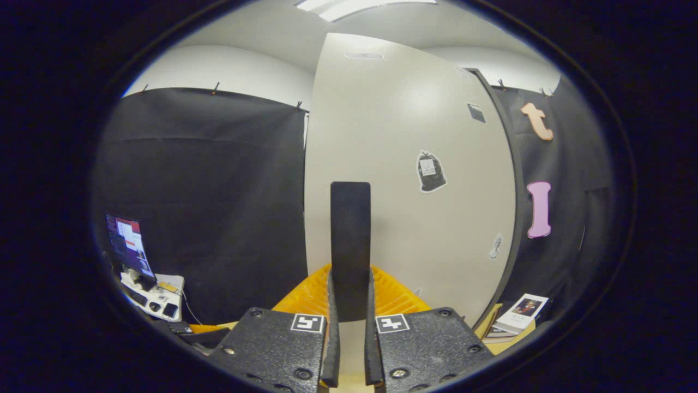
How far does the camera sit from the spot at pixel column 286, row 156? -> 574 millimetres
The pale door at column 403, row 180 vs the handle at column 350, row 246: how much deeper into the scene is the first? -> 45 millimetres
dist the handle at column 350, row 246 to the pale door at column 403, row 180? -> 98 millimetres
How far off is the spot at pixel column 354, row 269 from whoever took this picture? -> 133 millimetres
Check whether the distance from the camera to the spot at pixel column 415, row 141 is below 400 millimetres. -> yes
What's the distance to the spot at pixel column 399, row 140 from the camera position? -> 182 millimetres
